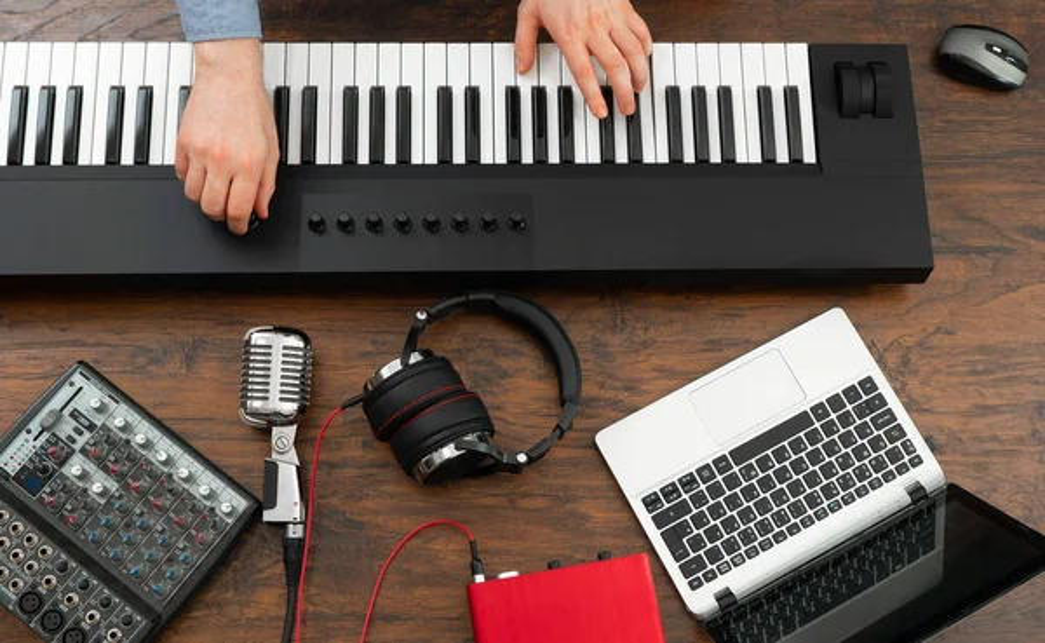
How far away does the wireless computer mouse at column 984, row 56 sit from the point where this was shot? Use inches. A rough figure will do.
67 in
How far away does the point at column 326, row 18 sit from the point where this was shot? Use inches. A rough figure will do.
68 in
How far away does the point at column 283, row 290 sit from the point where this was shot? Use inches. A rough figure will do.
65 in
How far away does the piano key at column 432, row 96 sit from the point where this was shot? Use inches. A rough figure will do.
66 in
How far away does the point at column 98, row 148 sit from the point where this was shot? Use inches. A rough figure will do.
65 in
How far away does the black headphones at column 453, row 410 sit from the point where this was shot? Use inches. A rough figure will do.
61 in
